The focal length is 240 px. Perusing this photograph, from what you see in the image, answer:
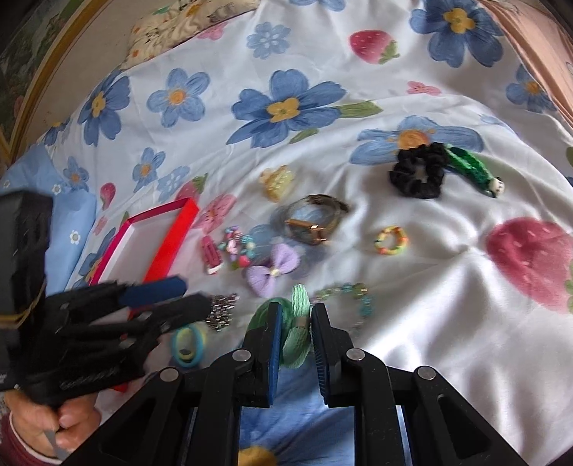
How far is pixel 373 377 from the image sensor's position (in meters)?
0.06

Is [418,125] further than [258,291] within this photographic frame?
Yes

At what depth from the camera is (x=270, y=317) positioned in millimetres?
100

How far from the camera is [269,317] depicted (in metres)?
0.10

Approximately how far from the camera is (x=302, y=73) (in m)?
0.48

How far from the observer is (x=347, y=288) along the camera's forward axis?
0.563 feet

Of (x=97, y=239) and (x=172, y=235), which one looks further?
(x=97, y=239)

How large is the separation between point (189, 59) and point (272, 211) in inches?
20.26

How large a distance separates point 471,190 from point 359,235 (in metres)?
0.13

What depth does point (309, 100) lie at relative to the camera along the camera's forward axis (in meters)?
0.46

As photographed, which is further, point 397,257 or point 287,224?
point 287,224

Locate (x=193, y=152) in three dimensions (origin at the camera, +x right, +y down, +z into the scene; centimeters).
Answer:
(-23.7, -20.8, 55.3)

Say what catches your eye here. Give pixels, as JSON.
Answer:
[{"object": "green woven bracelet", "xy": [298, 340]}, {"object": "glass bead bracelet", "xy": [349, 295]}, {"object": "pillow", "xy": [186, 10]}]

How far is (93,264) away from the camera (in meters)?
0.48

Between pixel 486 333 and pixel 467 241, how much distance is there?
8.3 centimetres

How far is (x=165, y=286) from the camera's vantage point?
16.8cm

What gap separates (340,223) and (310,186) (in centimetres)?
7.8

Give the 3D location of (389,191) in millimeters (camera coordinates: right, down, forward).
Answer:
(103, -43, 219)
